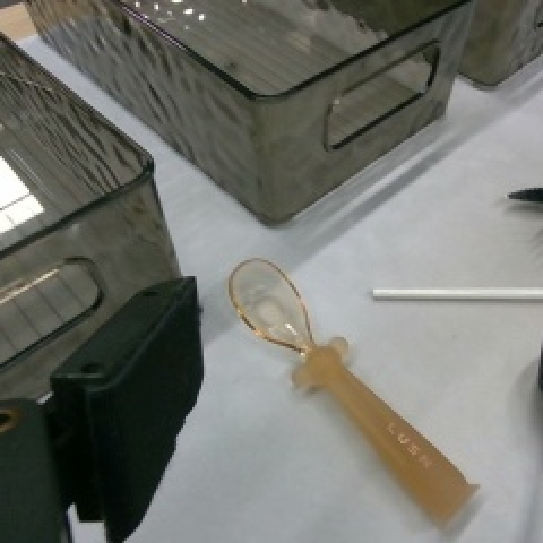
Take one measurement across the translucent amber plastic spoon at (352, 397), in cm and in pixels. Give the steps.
Physical span ≈ 13.7 cm
Endpoints: (236, 271), (457, 510)
Span in the image = sqrt((457 - 236)^2 + (510 - 271)^2) = 326 px
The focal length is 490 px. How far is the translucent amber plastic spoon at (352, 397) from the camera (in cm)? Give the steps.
Distance = focal length * physical span / span in the image = 490 * 13.7 / 326 = 20.6 cm
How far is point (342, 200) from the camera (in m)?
0.264
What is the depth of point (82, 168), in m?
0.239
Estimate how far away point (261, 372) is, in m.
0.204
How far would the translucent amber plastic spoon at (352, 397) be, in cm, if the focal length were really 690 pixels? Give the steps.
Distance = focal length * physical span / span in the image = 690 * 13.7 / 326 = 29.0 cm
